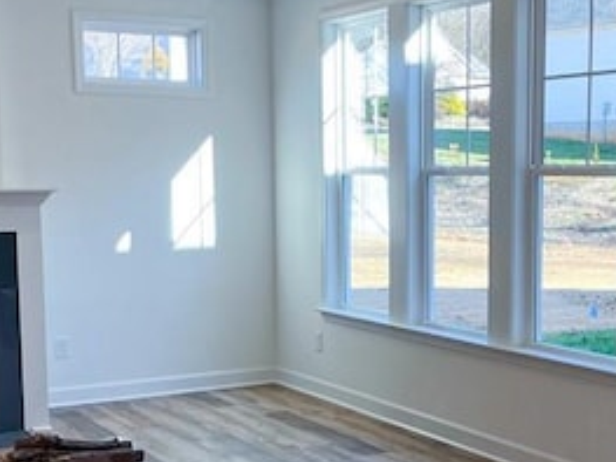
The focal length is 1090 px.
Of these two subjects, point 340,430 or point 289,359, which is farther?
point 289,359

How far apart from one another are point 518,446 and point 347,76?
101 inches

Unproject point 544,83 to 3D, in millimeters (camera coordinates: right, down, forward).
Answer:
(1091, -678, 5037)

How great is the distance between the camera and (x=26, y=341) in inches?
244

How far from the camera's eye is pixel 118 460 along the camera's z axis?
533 cm

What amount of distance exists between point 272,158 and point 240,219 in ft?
1.49

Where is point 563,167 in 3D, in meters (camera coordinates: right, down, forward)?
(1.15, -0.29, 4.91)

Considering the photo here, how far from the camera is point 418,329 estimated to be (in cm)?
589

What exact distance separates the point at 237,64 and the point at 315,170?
0.91 metres

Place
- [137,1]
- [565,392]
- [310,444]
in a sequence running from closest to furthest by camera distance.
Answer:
1. [565,392]
2. [310,444]
3. [137,1]

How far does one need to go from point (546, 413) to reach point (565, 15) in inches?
71.2

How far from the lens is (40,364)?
6.22 m

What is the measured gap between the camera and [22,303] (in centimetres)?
618

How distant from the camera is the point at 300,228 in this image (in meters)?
7.03

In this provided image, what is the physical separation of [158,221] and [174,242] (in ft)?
0.56

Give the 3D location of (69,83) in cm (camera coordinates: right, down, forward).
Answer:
(-139, -85, 669)

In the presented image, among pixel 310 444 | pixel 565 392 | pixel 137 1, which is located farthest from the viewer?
pixel 137 1

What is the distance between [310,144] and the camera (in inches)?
271

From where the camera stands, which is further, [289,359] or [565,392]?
[289,359]

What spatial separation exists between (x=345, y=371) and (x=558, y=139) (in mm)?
2276

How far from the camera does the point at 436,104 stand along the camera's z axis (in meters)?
5.85

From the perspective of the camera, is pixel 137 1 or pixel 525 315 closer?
pixel 525 315

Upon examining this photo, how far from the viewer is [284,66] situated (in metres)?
7.13
